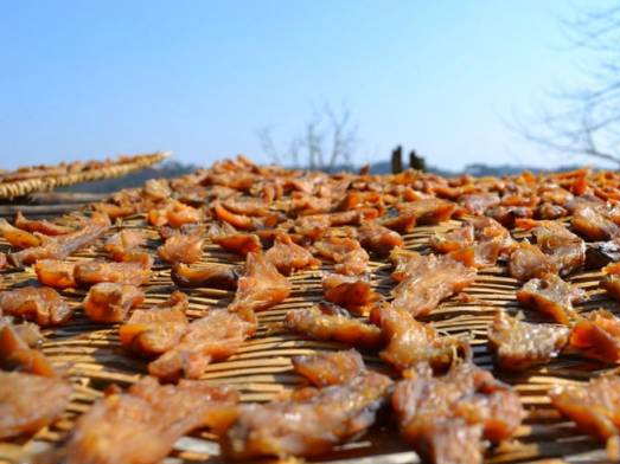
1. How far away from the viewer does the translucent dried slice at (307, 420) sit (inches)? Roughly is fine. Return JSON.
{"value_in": 14}
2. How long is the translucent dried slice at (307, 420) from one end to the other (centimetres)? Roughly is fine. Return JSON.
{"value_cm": 7}
